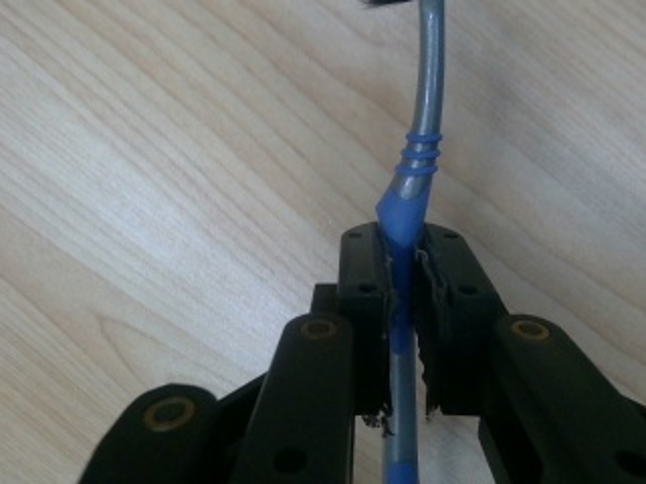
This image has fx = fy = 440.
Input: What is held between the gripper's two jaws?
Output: A slim blue and grey handle, like a toothbrush's
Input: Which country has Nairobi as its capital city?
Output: Nairobi is the capital of Kenya.
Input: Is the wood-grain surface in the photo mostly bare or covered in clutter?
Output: Mostly bare
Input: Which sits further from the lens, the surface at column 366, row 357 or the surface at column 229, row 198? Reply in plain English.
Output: The surface at column 229, row 198 is the farther one.
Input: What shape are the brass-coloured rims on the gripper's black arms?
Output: Round, like rings
